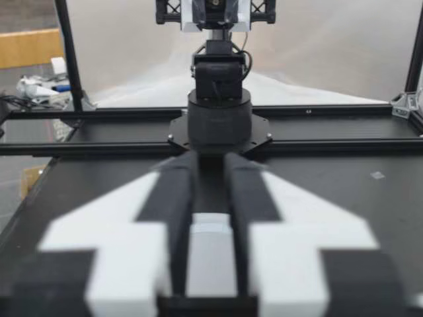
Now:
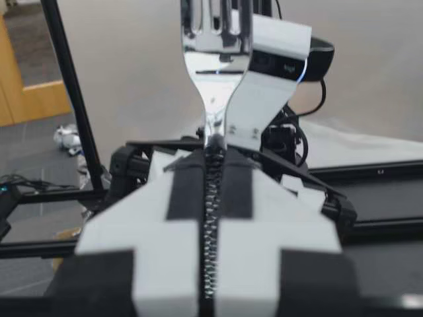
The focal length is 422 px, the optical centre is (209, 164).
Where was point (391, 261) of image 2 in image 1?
[304, 166]
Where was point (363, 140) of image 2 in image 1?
[299, 90]
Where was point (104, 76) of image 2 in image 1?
[90, 13]
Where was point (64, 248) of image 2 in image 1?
[52, 148]
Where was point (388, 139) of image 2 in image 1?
[319, 90]
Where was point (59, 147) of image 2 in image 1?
[22, 97]
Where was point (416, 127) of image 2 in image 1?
[341, 82]
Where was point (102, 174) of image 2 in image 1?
[82, 98]
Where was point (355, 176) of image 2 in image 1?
[289, 113]
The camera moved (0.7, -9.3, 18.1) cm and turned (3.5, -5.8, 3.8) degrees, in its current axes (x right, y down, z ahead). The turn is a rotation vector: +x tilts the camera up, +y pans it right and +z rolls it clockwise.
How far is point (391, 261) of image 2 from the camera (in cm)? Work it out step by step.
Same point in image 1: (304, 166)
Lens distortion: small
With the camera's turn undone = (304, 166) rotated by (-3.5, 5.8, -3.8) degrees = (351, 184)
Parallax in y = 184 − 261 = -77 px
Pixels from centre = 184 − 164 = 20 px
Depth = (focal length × move down − pixels from centre × move ahead) / parallax = (422 × (-9.3) − 20 × 18.1) / (-77) = (-3924.6 − 362) / (-77) = -4286.6 / (-77) = 55.7 cm
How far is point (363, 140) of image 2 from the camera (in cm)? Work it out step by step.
Same point in image 1: (299, 90)
Lens distortion: small
With the camera's turn undone = (299, 90) rotated by (-3.5, 5.8, -3.8) degrees = (339, 107)
Parallax in y = 107 − 140 = -33 px
Pixels from centre = 107 − 164 = -57 px
Depth = (focal length × move down − pixels from centre × move ahead) / parallax = (422 × (-9.3) − (-57) × 18.1) / (-33) = (-3924.6 − (-1031.7)) / (-33) = -2892.9 / (-33) = 87.7 cm
